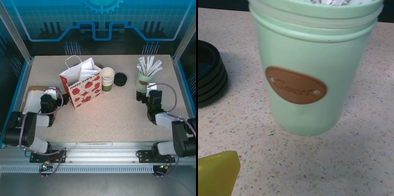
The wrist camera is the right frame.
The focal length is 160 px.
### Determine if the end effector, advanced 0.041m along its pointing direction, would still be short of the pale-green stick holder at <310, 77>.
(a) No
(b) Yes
b

